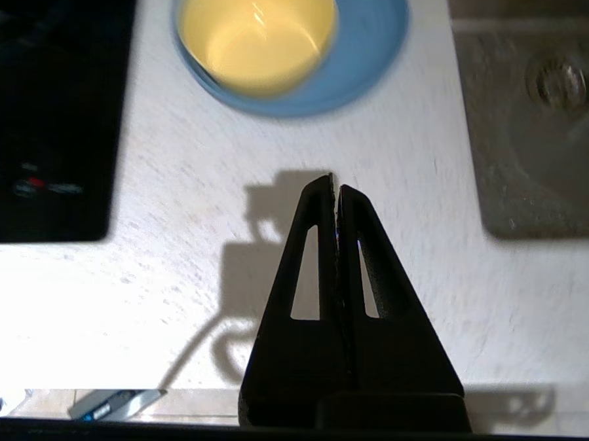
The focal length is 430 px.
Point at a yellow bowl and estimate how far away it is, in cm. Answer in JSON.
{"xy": [258, 14], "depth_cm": 36.3}
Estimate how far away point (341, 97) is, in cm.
34.4
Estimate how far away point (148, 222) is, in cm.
32.2
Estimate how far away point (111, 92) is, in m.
0.352
